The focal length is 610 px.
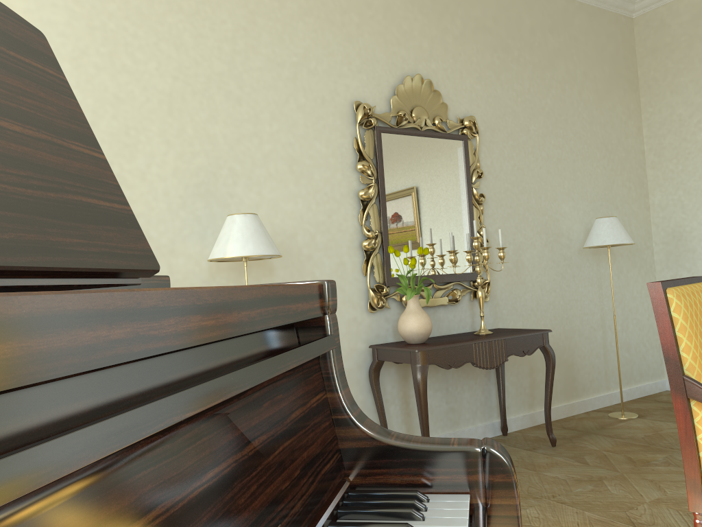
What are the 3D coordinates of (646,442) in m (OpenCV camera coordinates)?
(1.93, 1.17, 3.98)

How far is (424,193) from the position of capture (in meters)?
4.14

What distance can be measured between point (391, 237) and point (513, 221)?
3.98ft

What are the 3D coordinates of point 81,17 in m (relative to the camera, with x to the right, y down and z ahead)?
(-1.36, -1.24, 3.07)

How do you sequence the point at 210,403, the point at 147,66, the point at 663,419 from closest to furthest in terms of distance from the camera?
the point at 210,403 < the point at 147,66 < the point at 663,419

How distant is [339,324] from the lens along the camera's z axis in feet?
12.3

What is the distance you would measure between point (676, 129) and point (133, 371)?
5.98 m

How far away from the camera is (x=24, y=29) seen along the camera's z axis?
55 centimetres

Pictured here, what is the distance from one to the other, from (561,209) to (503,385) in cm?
159

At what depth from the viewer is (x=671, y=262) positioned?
552 cm

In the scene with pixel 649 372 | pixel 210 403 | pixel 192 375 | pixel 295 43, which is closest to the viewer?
pixel 210 403

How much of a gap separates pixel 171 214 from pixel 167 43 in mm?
933

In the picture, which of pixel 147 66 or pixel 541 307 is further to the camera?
pixel 541 307

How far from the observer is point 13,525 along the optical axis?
1.01 ft

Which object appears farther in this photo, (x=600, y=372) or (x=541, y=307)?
(x=600, y=372)

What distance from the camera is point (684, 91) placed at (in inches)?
211

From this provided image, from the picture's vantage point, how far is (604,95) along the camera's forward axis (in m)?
5.42

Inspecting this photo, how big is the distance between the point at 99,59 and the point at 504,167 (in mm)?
2925

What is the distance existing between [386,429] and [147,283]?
1.40ft

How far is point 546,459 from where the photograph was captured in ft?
12.3

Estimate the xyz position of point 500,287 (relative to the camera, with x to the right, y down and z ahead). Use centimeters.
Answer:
(111, 18, 454)

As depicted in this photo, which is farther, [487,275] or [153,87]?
[487,275]

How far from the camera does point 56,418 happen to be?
39 cm
